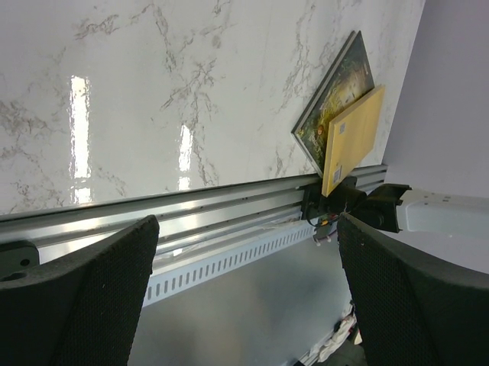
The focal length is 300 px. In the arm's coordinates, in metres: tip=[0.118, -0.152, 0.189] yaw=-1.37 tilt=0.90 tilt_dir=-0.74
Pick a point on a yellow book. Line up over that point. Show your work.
Yellow book: pixel (352, 130)
Spot straight below the gripper: (101, 150)
Offset right in the image: about 0.418 m
Offset up in the image: about -0.044 m, ignoring height (the point only appears above the landing spot because of the viewpoint)
Image right, in the arm's axes = (cos(yaw), sin(yaw)) = (cos(-1.37), sin(-1.37)) = (0.199, -0.980)
Image up, in the arm's axes = (-sin(yaw), cos(yaw)) = (0.980, 0.199)
Move = offset right * image right + offset up * image up = 0.418 * (0.199, -0.980) + (-0.044) * (0.980, 0.199) = (0.040, -0.418) m
Goal = tip + move = (0.118, -0.152) + (0.040, -0.418) = (0.158, -0.570) m
Length of the move = sqrt(0.040^2 + (-0.418)^2) = 0.420 m
Lined up already (within 0.02 m)? 0.420 >= 0.02, so no
